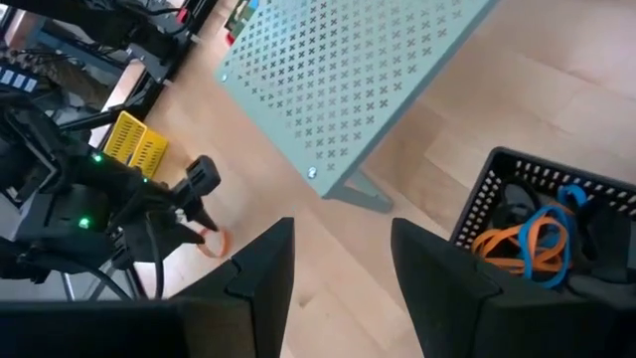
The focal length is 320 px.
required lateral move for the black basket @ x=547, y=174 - right
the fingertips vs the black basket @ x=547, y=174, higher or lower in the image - lower
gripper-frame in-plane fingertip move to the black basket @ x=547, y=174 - 18.0 cm right, then 3.6 cm down
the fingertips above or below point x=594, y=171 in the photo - below
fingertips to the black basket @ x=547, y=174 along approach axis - 15.4 cm
